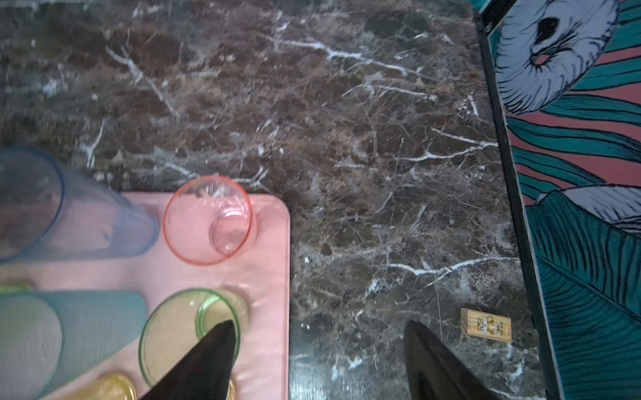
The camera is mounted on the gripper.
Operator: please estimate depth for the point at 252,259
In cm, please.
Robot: 30.0 centimetres
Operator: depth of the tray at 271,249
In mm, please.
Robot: 305 millimetres
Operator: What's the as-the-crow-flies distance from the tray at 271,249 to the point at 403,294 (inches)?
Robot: 7.4 inches
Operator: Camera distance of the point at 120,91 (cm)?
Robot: 34.4 centimetres
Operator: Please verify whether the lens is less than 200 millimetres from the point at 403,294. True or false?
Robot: false
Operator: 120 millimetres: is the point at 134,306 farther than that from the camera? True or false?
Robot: true
